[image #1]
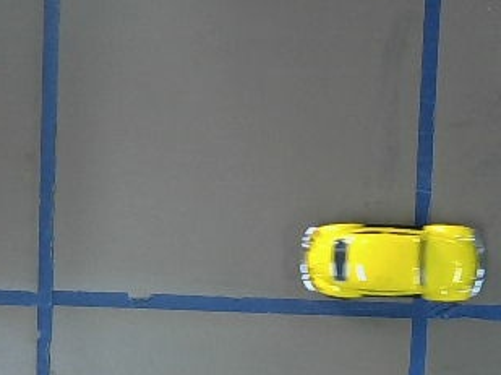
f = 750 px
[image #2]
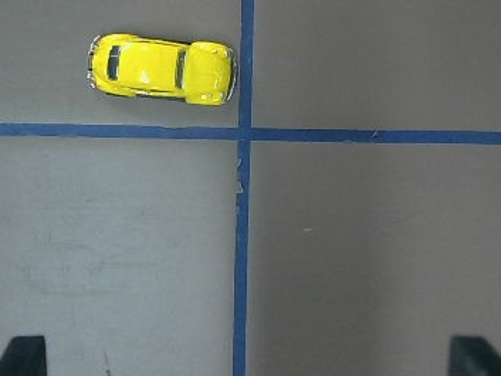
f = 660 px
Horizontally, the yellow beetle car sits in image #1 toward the right.
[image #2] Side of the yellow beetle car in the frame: left.
